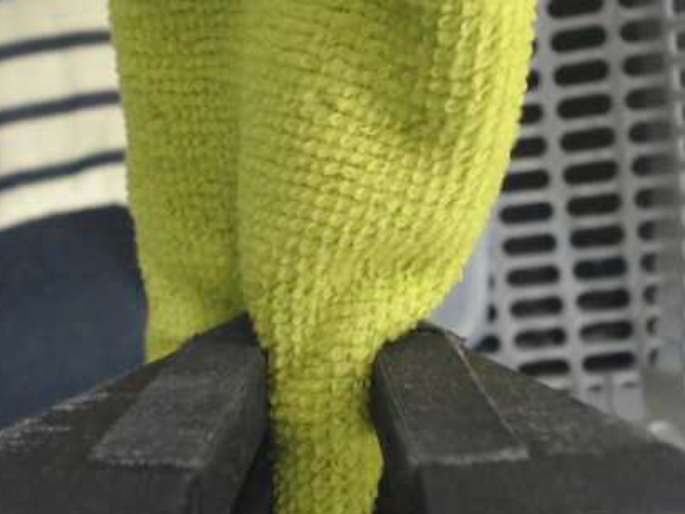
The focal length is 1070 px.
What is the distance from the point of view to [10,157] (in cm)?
32.0

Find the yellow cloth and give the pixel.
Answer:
(323,130)

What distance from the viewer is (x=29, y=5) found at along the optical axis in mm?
320

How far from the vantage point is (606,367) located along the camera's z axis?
436 mm

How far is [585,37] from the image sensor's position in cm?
42.3

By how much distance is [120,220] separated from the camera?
1.064 feet
